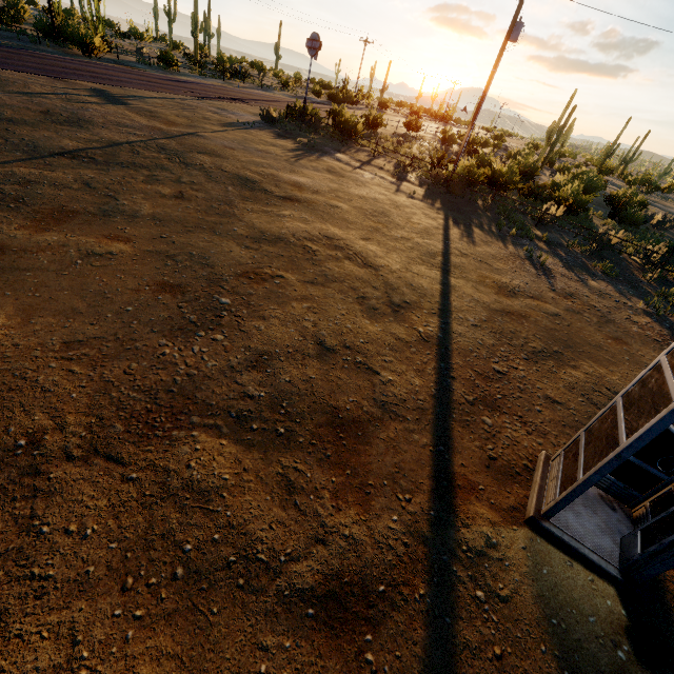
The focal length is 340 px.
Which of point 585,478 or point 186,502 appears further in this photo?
point 585,478

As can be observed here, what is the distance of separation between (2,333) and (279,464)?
149 inches

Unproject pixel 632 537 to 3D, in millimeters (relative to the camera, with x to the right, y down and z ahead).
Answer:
(3107, 2110, 3545)

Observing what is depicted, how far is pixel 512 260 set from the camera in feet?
36.7

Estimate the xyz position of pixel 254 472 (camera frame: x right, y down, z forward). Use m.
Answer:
(-0.86, 1.41, 3.50)

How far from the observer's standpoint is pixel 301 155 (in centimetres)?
1544

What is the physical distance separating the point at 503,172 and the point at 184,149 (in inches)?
691

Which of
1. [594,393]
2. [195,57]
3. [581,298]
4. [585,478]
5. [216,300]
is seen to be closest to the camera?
[585,478]

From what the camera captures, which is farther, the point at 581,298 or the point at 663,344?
the point at 581,298

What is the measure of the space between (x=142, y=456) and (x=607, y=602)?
15.7 feet

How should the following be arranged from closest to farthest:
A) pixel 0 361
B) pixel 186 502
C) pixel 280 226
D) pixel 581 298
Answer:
pixel 186 502, pixel 0 361, pixel 280 226, pixel 581 298

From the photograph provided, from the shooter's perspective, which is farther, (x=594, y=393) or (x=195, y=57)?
(x=195, y=57)

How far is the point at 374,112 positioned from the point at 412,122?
371 inches

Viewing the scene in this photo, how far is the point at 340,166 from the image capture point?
617 inches

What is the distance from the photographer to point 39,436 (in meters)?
3.25

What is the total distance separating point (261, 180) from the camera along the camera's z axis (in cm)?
1109

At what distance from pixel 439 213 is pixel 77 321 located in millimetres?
12859

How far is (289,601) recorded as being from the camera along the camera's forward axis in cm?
272

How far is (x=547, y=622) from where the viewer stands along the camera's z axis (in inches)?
120

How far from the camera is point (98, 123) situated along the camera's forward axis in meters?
11.6

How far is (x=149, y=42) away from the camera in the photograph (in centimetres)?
5528

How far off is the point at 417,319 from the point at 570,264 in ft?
31.0

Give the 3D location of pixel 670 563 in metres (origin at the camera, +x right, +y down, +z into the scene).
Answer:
(3.09, 2.10, 3.12)
